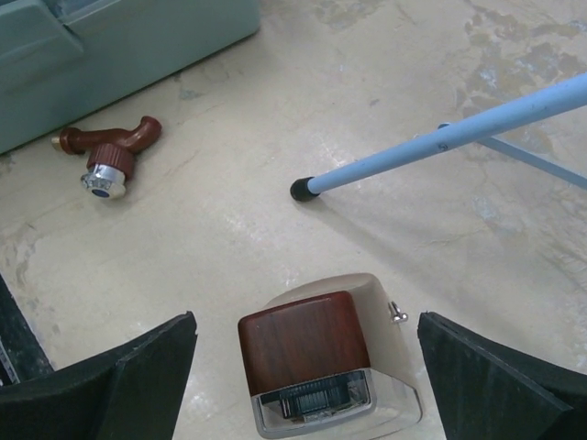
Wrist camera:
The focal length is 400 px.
| range to the metronome at (321, 362) | 115 mm. |
| depth to the spot at pixel (277, 124) | 386 mm. |
| farther of the spot at pixel (552, 254) and the spot at pixel (146, 368) | The spot at pixel (552, 254). |
| the spot at pixel (517, 260) vs the spot at pixel (537, 84) farther | The spot at pixel (537, 84). |
| Euclidean the spot at pixel (109, 142)–the spot at pixel (44, 129) | 96 mm. |
| the spot at pixel (109, 142) camera depth | 379 mm. |
